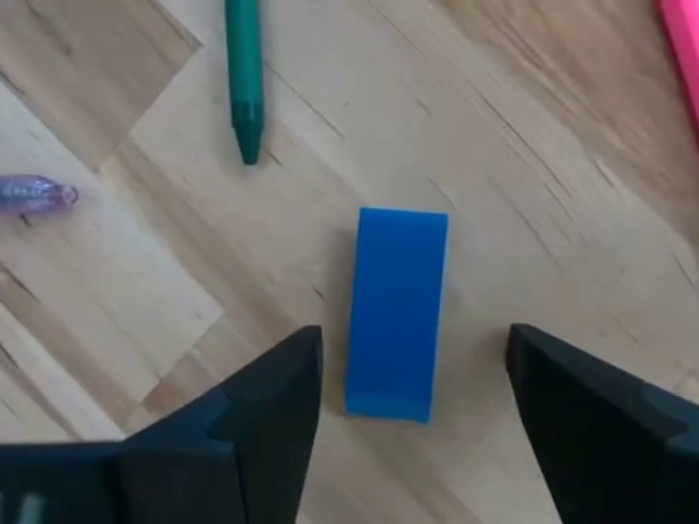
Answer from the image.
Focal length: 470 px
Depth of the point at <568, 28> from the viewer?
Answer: 104 mm.
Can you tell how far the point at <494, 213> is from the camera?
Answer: 108 mm.
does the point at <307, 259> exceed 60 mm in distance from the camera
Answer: Yes.
